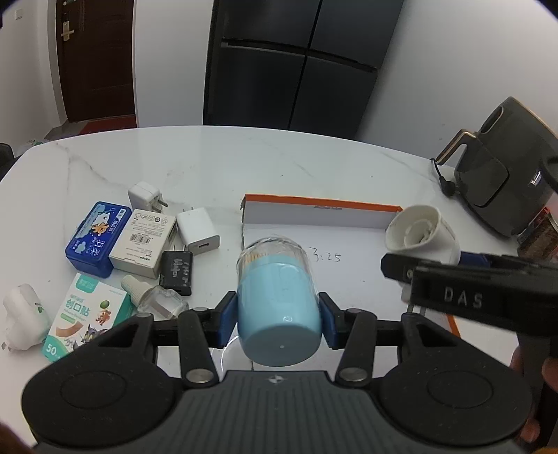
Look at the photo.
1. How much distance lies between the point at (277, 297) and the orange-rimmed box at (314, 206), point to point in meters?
Measured in 3D, the distance from the point at (277, 297) to the orange-rimmed box at (314, 206) is 0.232 meters.
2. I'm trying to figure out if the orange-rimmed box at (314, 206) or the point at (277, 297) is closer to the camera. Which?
Of the orange-rimmed box at (314, 206) and the point at (277, 297), the shallower in depth is the point at (277, 297).
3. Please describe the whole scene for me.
A black gripper is over a white table, with a light blue, rounded object between its jaws. On the left of the table are small boxes, plug-like adapters and other small items, and near the middle is a white tray or box with an orange-red rim. A dark kettle-like appliance stands on the right, and a dark door and a dark cabinet or fridge are in the background.
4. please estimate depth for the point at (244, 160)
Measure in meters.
The point at (244, 160) has a depth from the camera of 0.443 meters.
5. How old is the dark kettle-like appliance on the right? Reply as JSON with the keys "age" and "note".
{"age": null, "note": "The photo doesn't show how old the appliance is, so I can't tell."}
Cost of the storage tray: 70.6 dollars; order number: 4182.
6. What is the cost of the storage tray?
The storage tray costs 70.6 dollars.
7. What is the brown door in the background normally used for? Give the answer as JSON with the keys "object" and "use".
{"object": "door", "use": "going into or out of a room, and closing it off"}
